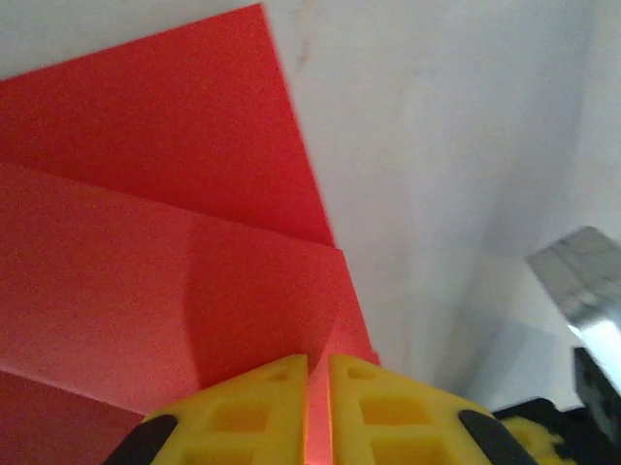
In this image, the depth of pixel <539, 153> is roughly 7.3 in.
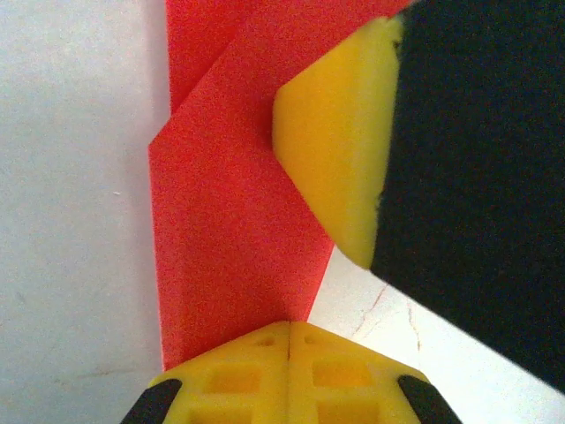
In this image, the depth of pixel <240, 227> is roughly 3.1 in.
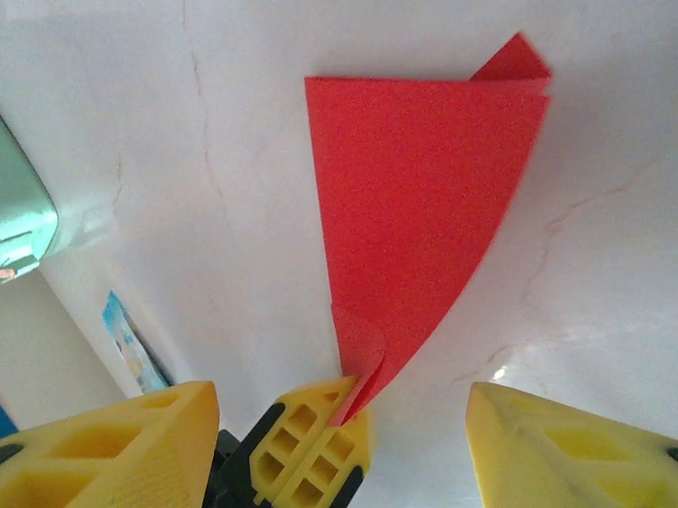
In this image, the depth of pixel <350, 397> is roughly 7.4 in.
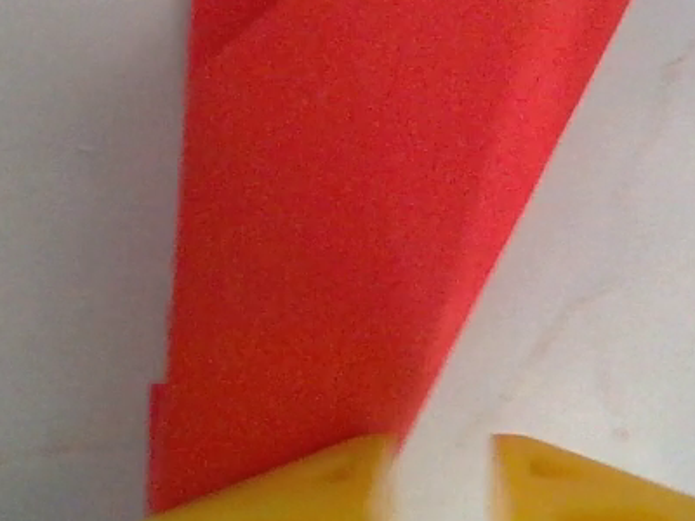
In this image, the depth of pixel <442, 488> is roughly 4.8 in.
